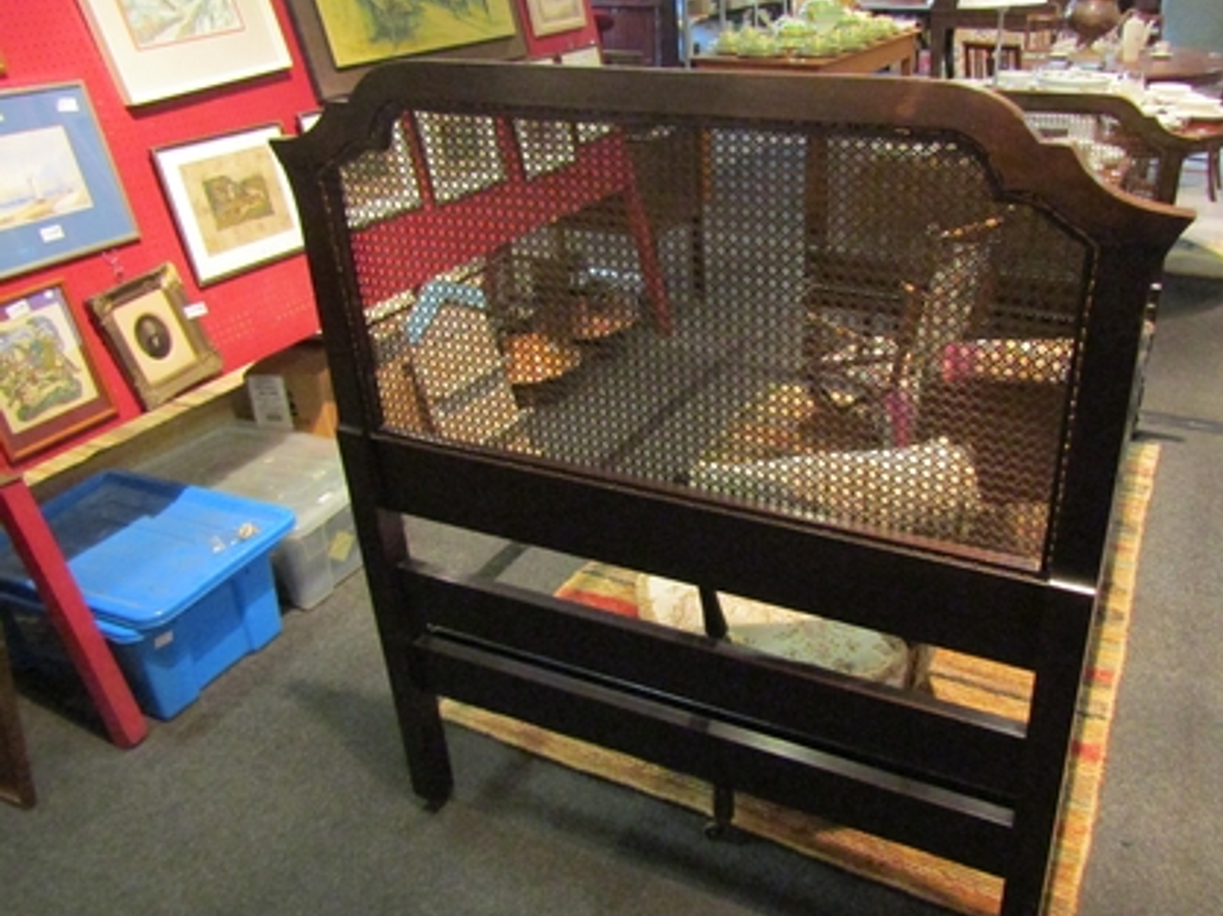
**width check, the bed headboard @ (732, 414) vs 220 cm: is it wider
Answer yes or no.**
No.

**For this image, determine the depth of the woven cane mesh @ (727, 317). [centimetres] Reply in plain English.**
Relative to the camera, the woven cane mesh @ (727, 317) sits at a depth of 139.6 cm.

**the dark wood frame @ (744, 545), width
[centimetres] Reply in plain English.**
For the dark wood frame @ (744, 545), the width is 112.7 cm.

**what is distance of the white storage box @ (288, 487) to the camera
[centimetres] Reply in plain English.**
The camera sees the white storage box @ (288, 487) at a depth of 248.0 cm.

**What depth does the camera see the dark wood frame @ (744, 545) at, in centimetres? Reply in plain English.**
In camera coordinates, the dark wood frame @ (744, 545) has a depth of 146.8 cm.

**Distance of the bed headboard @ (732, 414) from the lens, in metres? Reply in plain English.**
Relative to the camera, the bed headboard @ (732, 414) sits at a depth of 1.441 m.

